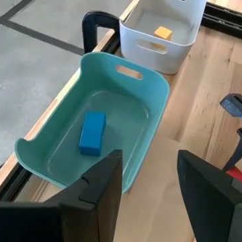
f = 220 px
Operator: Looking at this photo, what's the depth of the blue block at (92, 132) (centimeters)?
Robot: 31.5cm
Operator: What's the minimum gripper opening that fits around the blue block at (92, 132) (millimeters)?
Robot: 31mm
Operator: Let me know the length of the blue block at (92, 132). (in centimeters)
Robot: 6.5cm
